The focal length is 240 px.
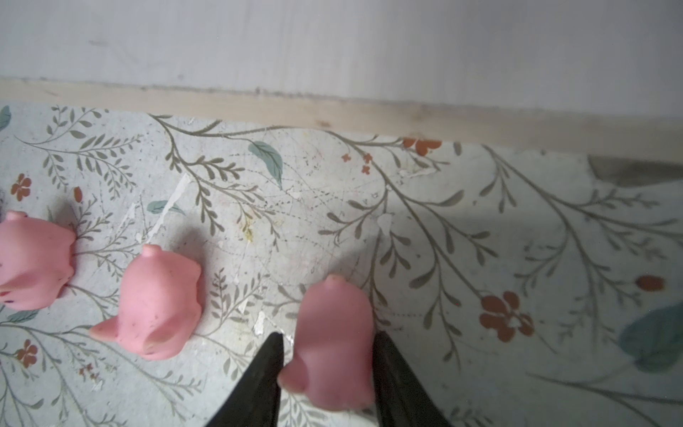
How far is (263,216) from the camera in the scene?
4.66 inches

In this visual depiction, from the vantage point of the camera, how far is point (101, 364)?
13.2 centimetres

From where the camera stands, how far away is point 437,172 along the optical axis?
10.3cm

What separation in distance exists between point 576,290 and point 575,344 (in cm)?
1.9

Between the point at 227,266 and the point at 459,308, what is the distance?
0.107 meters

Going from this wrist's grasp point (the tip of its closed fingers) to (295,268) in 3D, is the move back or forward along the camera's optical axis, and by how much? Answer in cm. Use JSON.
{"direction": "forward", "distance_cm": 1.9}

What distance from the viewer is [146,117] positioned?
0.137 metres

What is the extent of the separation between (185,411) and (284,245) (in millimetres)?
93

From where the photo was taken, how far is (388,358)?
0.250ft

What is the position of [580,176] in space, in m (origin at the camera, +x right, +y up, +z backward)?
(0.097, 0.011, -0.092)

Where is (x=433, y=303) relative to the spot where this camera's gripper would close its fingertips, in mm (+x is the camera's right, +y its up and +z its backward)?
(45, 13, -6)

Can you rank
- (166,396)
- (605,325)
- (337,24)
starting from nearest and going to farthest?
(337,24) < (605,325) < (166,396)

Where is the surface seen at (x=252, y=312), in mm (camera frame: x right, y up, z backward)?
(-37, -48, -116)

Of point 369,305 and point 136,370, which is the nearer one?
point 369,305

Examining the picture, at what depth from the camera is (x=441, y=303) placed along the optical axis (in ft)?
0.326

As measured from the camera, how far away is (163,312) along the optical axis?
0.330ft

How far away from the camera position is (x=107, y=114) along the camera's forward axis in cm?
14.3

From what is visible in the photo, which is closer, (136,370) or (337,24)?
(337,24)

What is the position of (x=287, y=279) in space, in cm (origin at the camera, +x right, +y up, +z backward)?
(-2.0, -3.2, -11.4)

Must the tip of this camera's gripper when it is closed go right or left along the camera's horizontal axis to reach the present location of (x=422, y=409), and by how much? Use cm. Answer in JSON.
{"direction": "right", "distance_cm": 2.4}

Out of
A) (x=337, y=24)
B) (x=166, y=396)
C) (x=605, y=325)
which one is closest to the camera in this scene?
(x=337, y=24)

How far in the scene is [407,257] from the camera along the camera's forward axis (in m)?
0.103

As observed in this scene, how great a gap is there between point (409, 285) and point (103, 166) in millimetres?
180

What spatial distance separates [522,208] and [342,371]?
0.091 meters

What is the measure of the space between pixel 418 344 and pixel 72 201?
0.672 feet

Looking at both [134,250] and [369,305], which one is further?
[134,250]

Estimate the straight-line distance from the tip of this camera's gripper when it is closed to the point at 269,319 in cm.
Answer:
3.4
